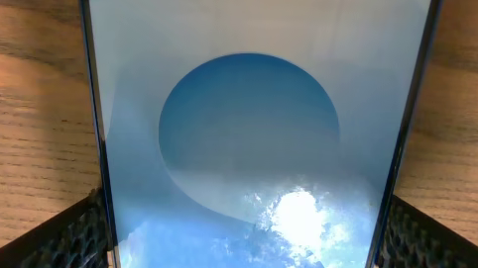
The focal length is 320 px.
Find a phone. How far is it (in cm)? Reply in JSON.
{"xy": [260, 20], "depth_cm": 6.9}
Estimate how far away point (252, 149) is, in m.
0.079
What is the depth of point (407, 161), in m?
0.090
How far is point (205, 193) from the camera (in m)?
0.084
